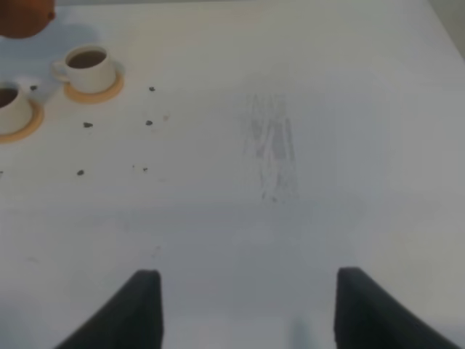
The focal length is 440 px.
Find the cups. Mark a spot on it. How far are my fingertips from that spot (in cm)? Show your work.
Where the fingertips would meet: at (248, 289), depth ≈ 12.0 cm
Cups: at (87, 65), depth ≈ 54.3 cm
Forward = object depth - fingertip depth = 54.3 - 12.0 = 42.3 cm
Right of the fingertips ≈ -18.1 cm
Down from the fingertips ≈ -16.8 cm
Distance = √(forward² + right² + down²) = √(42.3² + (-18.1)² + (-16.8)²) = 49.0 cm
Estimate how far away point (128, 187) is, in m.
0.458
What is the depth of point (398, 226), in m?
0.416
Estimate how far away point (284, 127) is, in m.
0.507
